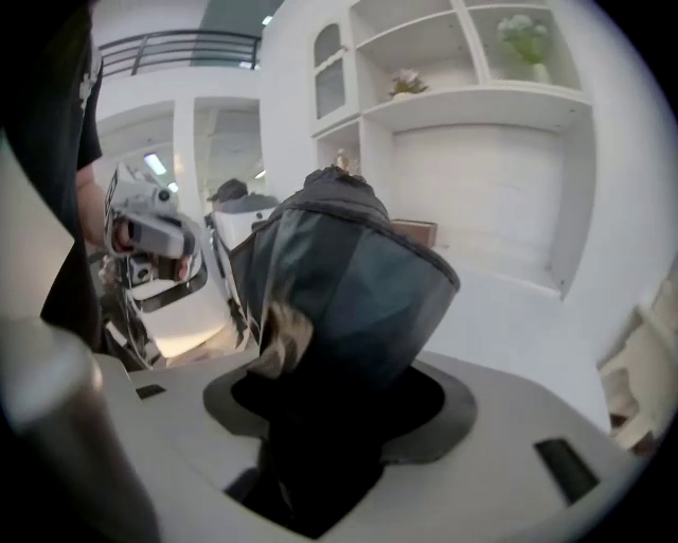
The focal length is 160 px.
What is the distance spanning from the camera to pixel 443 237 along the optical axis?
62.6 cm

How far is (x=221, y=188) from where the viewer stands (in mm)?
1114

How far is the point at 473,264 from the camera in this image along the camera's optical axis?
42.4cm

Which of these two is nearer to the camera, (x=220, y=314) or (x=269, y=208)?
(x=220, y=314)

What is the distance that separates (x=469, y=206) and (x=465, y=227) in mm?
87

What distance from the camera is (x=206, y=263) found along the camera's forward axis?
0.912m

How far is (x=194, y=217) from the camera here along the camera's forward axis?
3.512 feet

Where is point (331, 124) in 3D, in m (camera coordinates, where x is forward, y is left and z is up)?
(0.524, 0.037, 0.585)

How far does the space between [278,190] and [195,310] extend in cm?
132.9

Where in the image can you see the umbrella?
(339, 319)

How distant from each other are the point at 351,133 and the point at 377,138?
0.127m

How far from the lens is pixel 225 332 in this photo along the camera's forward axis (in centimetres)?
94.2

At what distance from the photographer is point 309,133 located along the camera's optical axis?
61.6 cm

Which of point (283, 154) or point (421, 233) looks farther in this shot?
point (283, 154)

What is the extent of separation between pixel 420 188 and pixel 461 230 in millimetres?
258

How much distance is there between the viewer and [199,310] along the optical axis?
32.01 inches

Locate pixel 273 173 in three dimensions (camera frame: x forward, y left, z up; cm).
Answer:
(148.8, 70.7, 100.5)

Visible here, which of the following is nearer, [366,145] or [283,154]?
[366,145]
